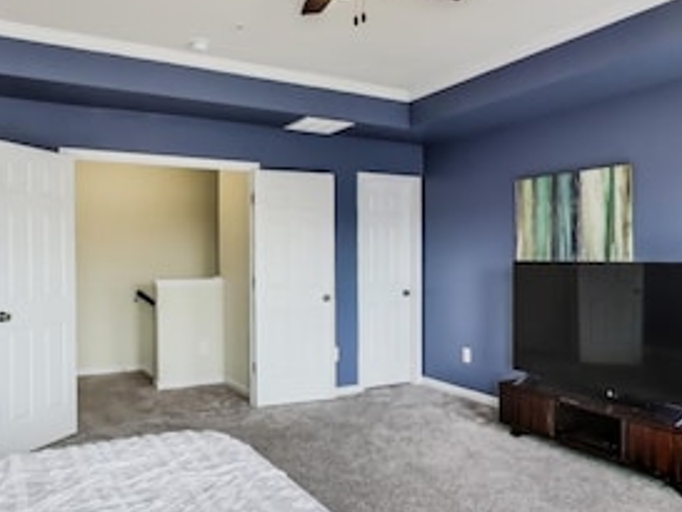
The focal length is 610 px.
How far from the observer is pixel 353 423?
4479mm

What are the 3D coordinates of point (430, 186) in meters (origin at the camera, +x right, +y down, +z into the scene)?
(0.86, -0.66, 5.79)

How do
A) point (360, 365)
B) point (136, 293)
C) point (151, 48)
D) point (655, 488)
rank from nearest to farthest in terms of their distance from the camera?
point (655, 488)
point (151, 48)
point (360, 365)
point (136, 293)

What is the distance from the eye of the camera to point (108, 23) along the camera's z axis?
3.51 meters

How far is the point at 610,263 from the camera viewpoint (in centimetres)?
376

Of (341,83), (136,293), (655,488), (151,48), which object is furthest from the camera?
(136,293)

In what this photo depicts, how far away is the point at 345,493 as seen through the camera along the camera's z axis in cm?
318

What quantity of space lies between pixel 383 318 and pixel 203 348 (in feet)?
6.03

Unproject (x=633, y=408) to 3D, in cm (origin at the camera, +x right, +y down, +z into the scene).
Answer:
(174, 91, 360)

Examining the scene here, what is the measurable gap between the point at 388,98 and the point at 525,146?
1.16 meters

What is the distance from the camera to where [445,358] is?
18.2 feet

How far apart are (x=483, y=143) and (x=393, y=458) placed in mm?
2784

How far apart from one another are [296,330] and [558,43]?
9.74 ft

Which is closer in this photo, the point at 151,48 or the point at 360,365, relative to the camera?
the point at 151,48

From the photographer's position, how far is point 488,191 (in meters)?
5.11

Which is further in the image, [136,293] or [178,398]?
[136,293]

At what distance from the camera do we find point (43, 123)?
4.22 meters

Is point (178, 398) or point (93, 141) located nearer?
point (93, 141)

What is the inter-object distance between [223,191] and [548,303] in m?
3.25

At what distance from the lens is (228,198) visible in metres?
5.85

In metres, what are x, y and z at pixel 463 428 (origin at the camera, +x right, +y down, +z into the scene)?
(0.88, 1.23, 4.33)

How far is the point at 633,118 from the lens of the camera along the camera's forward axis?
3945 millimetres

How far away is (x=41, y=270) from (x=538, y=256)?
3497 millimetres
